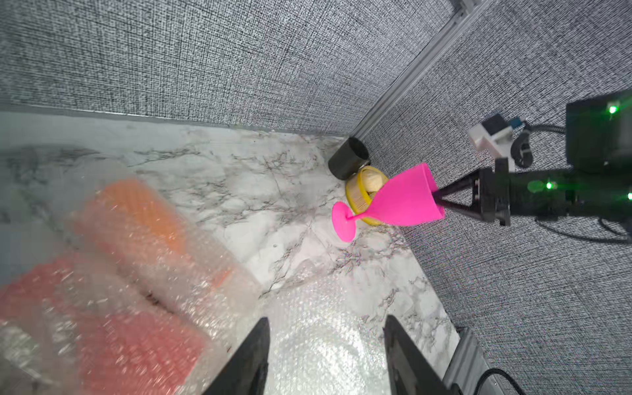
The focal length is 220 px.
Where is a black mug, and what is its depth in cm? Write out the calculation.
Location: (349, 161)
Opposite edges: (334, 175), (364, 145)
Span in pixels = √((364 - 334)² + (175 - 145)²) = 42 px
True span ≈ 12.2 cm
Depth = focal length × true span / span in pixels = 220 × 12.2 / 42 = 63.9 cm
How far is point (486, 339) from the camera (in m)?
0.65
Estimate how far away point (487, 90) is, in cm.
57.8
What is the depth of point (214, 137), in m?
0.47
